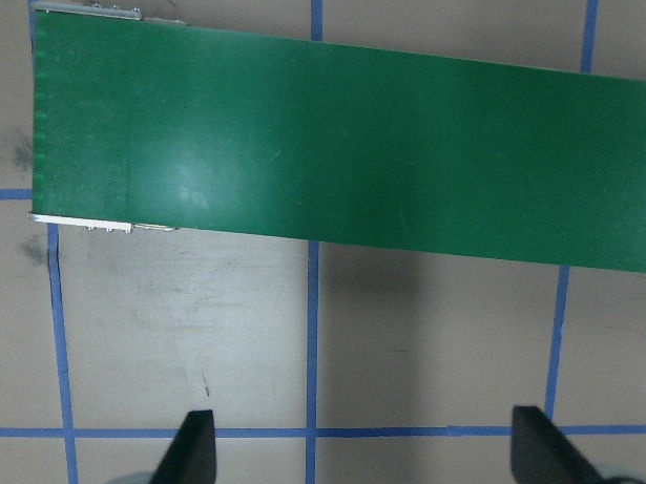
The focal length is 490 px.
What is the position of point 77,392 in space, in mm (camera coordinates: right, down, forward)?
(-242, 148, 477)

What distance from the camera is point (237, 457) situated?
19.41 inches

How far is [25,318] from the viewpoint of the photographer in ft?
1.517

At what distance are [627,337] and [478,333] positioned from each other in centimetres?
15.1

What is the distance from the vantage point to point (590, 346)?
0.483 metres

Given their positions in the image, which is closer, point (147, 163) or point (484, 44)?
point (147, 163)

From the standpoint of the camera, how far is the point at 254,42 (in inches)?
14.24

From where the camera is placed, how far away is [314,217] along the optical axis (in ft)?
1.248

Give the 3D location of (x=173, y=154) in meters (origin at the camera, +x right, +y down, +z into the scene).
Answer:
(-0.114, -0.067, 0.371)

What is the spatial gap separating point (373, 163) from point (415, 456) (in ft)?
1.021

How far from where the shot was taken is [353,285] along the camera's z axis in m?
0.465

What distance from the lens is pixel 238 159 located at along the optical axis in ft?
1.224

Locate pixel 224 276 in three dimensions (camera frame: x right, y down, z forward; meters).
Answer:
(-0.094, 0.033, 0.461)

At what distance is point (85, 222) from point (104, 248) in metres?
0.083

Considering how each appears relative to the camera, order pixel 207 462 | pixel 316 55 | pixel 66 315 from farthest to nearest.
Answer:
pixel 66 315 → pixel 316 55 → pixel 207 462

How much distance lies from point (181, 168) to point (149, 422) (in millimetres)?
270

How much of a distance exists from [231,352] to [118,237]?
0.500 ft

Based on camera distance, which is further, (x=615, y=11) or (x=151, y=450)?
(x=151, y=450)

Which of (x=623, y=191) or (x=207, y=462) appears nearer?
(x=207, y=462)

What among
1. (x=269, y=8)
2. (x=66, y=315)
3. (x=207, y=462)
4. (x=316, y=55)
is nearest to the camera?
(x=207, y=462)

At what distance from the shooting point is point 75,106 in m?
0.364

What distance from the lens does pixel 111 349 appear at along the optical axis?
1.542 ft

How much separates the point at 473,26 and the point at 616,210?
198mm
